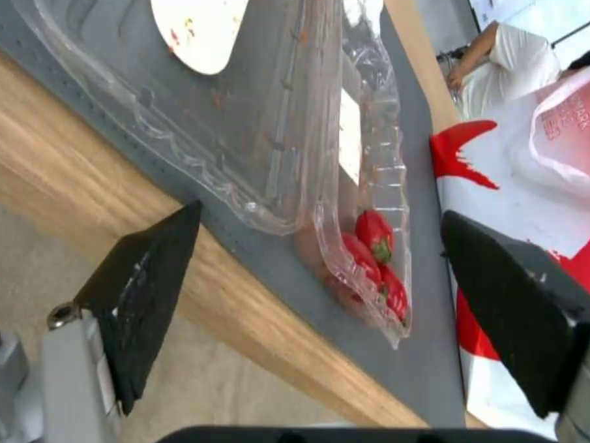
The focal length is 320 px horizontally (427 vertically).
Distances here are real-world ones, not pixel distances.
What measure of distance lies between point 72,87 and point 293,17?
0.503ft

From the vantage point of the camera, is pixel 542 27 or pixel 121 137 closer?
pixel 121 137

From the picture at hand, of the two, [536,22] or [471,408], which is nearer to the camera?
[471,408]

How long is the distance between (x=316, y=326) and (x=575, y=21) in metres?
3.707

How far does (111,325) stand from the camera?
75 mm

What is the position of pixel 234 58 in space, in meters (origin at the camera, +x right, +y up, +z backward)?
(-0.031, 0.064, -0.164)

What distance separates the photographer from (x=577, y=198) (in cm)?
28.1

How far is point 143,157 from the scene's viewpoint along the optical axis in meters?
0.114

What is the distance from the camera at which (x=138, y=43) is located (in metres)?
0.122

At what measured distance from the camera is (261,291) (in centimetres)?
14.3

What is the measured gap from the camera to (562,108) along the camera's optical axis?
320mm

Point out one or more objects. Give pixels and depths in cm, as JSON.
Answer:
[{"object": "clamshell", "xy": [274, 115], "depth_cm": 17.7}]

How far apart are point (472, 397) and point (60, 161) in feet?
1.195

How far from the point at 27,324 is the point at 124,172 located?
715 millimetres

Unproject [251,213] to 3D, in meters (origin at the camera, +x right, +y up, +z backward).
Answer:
(-0.020, 0.003, -0.147)

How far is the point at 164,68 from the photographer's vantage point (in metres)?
0.130

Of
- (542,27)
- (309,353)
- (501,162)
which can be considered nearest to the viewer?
(309,353)

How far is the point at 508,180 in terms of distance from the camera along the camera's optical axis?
34.3cm
